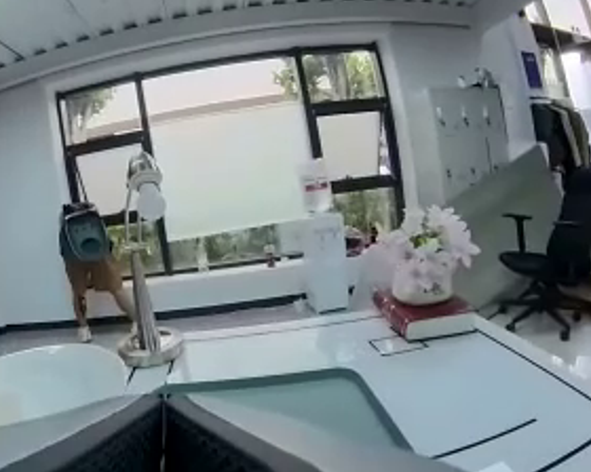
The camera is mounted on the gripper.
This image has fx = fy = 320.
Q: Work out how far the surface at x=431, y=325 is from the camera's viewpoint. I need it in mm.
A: 634 mm
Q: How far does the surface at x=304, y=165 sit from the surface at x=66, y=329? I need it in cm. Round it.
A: 280 cm
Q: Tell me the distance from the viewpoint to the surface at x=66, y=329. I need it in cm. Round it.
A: 251 cm
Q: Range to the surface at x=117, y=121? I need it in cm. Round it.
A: 281 cm
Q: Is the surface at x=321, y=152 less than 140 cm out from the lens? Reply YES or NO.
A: NO
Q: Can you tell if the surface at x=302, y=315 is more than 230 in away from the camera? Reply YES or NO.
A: NO
